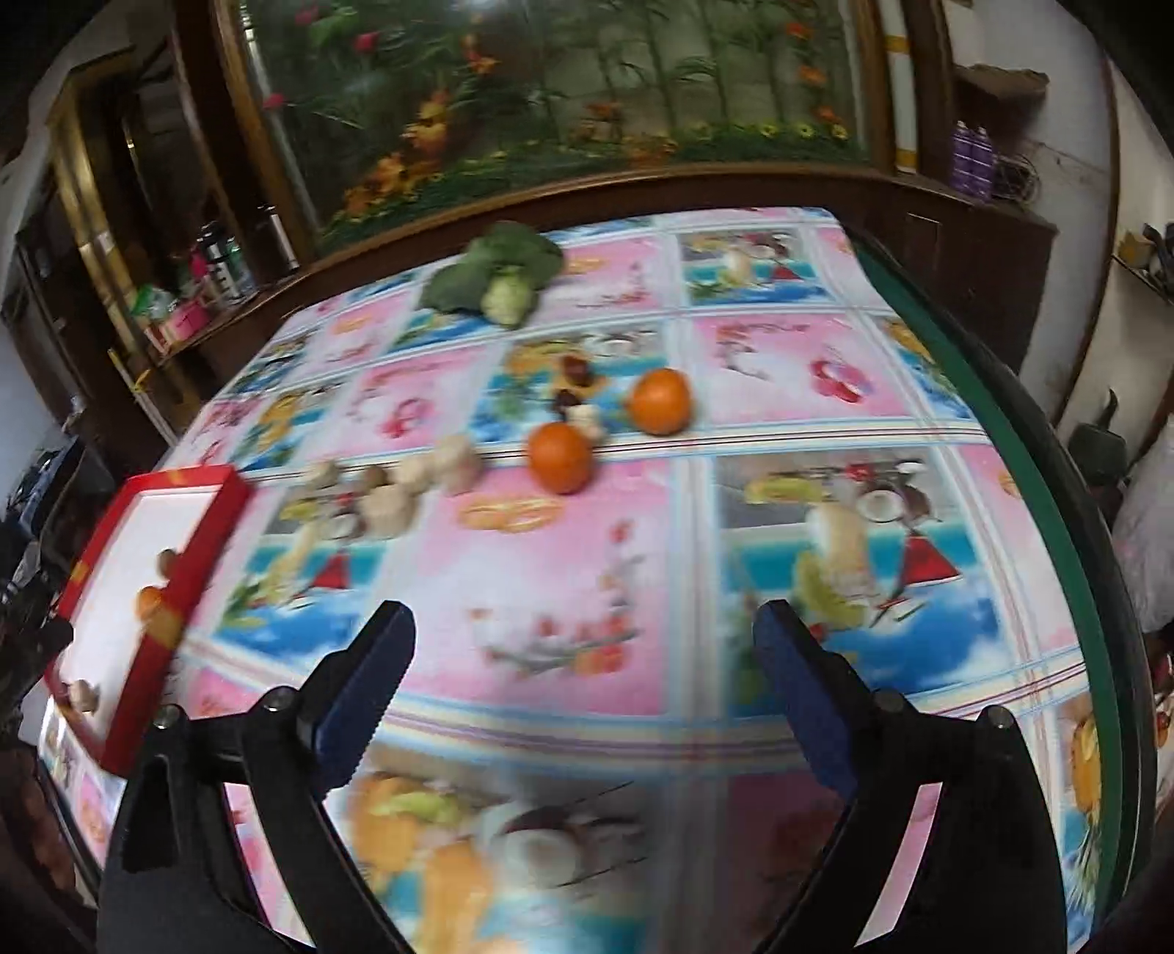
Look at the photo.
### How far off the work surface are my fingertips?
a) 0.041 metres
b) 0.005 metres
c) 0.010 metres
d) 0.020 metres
a) 0.041 metres

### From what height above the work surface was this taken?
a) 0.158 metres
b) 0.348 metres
a) 0.158 metres

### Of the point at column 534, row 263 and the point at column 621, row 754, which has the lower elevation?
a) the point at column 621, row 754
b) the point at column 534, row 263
a) the point at column 621, row 754

